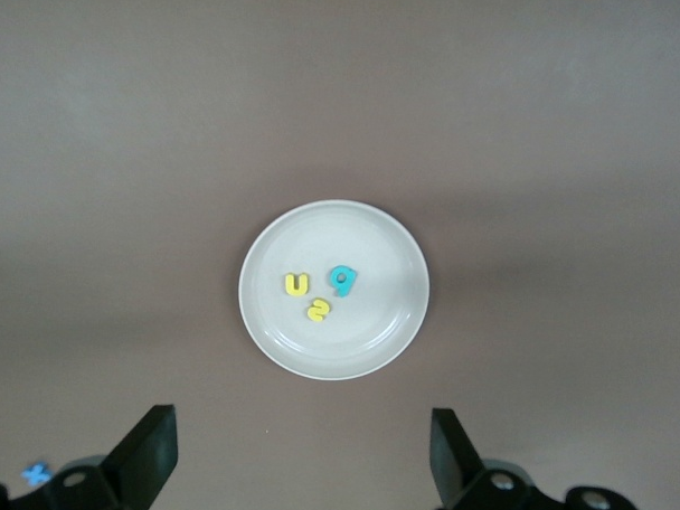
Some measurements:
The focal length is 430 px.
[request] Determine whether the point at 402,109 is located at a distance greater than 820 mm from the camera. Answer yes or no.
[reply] no
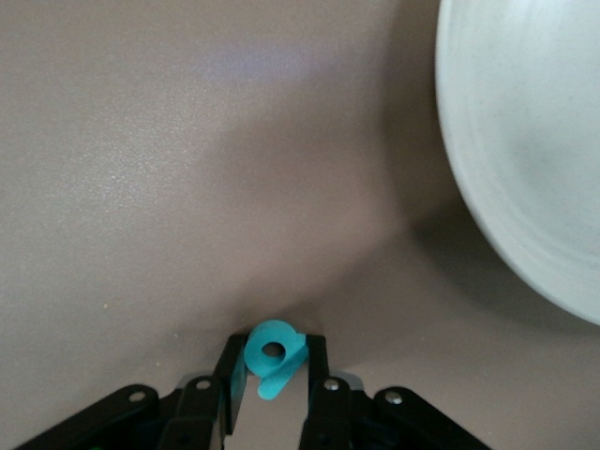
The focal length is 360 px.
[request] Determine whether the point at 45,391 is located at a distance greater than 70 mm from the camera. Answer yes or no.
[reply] yes
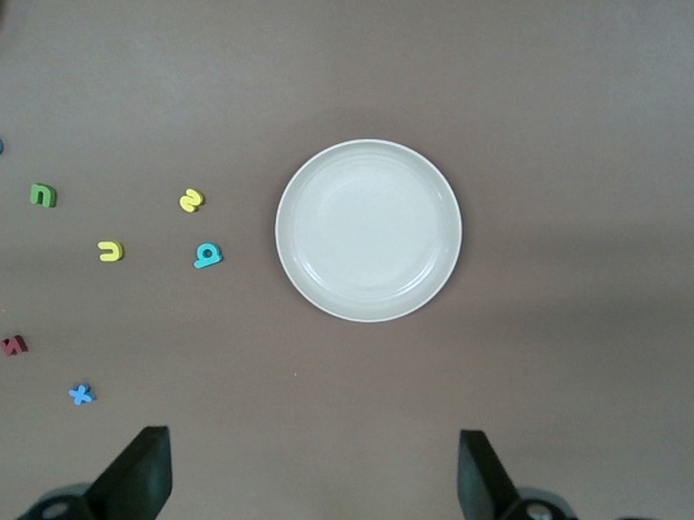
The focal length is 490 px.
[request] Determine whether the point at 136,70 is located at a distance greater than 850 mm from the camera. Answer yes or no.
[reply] no
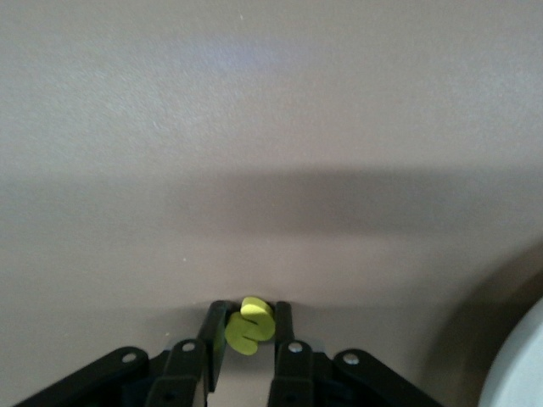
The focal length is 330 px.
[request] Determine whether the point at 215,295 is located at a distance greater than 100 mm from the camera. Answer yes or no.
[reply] yes
